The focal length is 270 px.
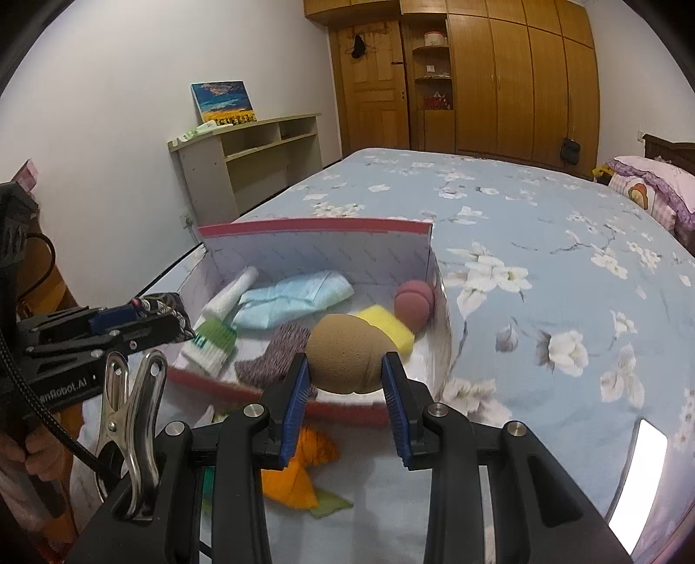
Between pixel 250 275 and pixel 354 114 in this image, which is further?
pixel 354 114

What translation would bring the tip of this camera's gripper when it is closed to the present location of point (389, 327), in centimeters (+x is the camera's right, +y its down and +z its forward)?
(3.5, -0.5, 10.2)

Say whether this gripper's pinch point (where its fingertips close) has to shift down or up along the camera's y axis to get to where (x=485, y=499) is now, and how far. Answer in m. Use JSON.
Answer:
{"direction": "down", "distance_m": 0.090}

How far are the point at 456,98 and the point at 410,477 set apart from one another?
111.27 inches

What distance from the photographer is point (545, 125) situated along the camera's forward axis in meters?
1.655

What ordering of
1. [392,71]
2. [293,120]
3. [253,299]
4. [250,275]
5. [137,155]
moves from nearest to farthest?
1. [253,299]
2. [250,275]
3. [137,155]
4. [293,120]
5. [392,71]

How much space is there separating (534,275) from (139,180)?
1.600 metres

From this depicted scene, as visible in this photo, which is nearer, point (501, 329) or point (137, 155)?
point (501, 329)

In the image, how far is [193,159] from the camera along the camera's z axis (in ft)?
3.739

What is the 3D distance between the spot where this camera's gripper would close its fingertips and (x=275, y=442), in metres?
0.065

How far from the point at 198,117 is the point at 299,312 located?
166.7cm

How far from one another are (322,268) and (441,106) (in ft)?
9.702

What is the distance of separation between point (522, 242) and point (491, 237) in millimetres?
63

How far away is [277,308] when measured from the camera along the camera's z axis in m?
0.266

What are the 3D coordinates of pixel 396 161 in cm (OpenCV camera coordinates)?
(18.4, -49.0, 91.5)

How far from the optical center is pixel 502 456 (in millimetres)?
60

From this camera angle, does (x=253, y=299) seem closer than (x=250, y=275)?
Yes

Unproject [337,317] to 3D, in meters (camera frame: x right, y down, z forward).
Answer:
(-0.005, 0.013, 0.127)

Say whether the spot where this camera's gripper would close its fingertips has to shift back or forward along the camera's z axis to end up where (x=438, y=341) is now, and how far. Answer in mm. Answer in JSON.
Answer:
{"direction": "forward", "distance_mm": 86}

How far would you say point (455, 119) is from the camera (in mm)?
2068

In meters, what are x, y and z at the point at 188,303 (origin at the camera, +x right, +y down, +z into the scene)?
(-0.191, 0.015, 0.280)

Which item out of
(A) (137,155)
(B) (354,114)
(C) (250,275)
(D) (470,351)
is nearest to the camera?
(D) (470,351)

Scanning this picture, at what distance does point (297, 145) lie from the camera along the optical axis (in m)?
1.952

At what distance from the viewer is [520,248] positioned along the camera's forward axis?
37.0cm

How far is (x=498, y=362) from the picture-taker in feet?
0.689

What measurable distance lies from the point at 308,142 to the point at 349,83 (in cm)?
155.5

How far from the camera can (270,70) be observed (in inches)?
63.98
